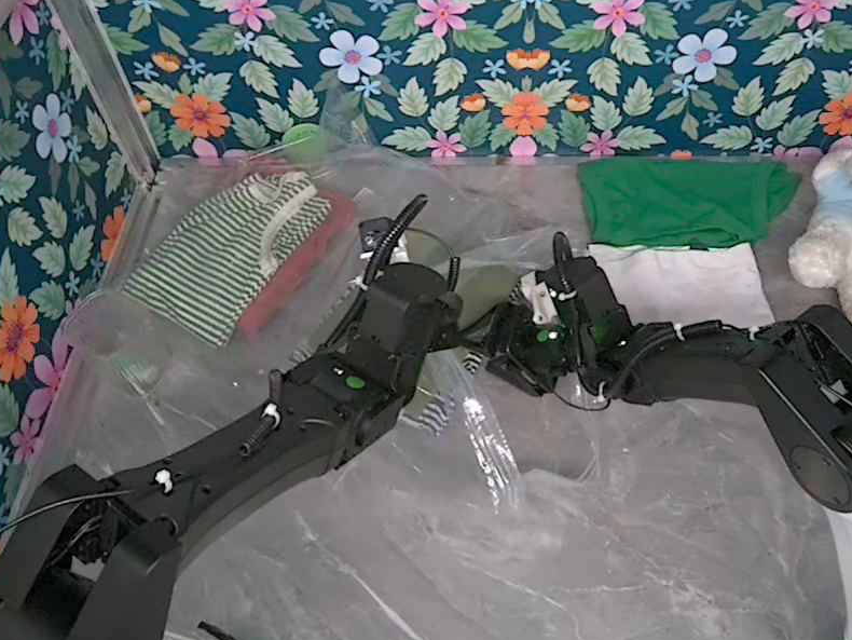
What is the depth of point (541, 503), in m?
0.882
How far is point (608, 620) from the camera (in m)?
0.815
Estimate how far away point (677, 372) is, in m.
0.692
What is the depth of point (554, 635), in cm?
80.7
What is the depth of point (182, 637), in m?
0.574
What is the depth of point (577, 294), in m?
0.804
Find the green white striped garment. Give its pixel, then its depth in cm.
(196, 273), 104.0 cm
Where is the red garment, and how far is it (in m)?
(252, 307), 1.013 m
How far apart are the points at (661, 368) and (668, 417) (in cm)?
24.8
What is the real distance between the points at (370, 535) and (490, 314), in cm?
27.8
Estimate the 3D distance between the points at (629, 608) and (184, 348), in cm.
61.4
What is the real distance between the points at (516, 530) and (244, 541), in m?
0.299
